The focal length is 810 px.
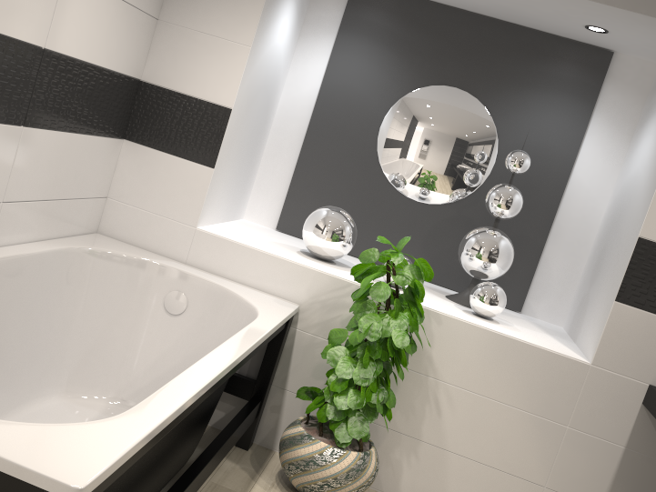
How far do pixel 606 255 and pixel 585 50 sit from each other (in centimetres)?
106

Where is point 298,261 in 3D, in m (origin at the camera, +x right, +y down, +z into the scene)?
(-0.13, 0.07, 3.60)

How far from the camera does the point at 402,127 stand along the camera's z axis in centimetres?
423

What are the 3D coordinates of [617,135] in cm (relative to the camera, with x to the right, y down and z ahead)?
(145, -56, 414)

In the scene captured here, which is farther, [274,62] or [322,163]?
[322,163]

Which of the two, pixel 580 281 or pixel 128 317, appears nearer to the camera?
pixel 128 317

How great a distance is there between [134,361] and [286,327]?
0.68 m

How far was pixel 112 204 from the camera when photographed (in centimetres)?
367

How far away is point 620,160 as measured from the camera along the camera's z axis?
414 centimetres

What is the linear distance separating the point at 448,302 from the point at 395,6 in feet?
5.17

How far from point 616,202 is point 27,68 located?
9.08 ft

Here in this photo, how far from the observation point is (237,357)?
249 centimetres

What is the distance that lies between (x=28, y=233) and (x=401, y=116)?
204 cm

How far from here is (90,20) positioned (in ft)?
9.74

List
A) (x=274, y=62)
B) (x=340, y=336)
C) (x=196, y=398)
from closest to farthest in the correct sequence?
(x=196, y=398) → (x=340, y=336) → (x=274, y=62)

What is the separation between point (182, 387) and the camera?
2073 mm

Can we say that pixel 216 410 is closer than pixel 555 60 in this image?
Yes

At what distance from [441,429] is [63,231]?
1824mm

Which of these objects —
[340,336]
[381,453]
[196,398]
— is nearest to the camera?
[196,398]

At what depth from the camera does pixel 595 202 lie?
4.18 m

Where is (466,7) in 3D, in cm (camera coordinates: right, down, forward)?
(70, -121, 411)

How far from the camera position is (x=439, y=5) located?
4.18 metres

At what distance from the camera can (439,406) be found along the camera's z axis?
139 inches
